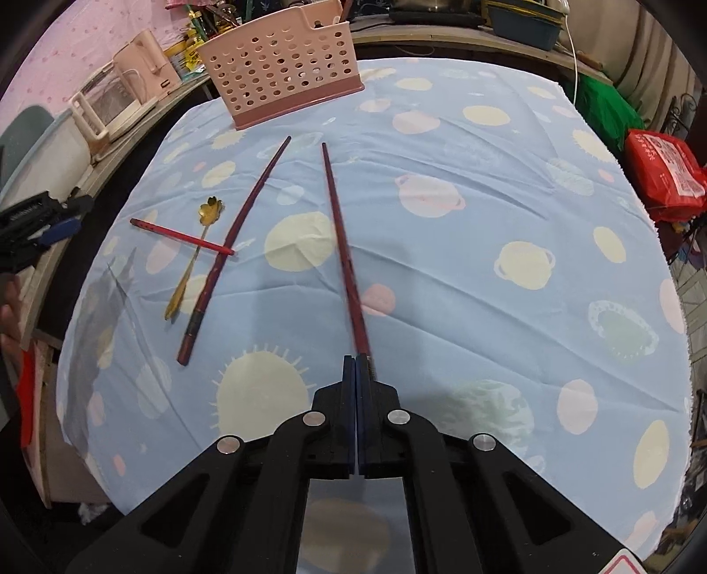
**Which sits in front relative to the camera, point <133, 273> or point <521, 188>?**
point <521, 188>

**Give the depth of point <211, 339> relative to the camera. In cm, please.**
16.2

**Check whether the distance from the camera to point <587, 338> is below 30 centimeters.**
yep

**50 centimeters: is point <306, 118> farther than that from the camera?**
nope

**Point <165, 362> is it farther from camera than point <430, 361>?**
yep

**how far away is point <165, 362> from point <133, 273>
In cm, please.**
12.9

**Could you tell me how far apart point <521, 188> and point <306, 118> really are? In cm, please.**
24.7

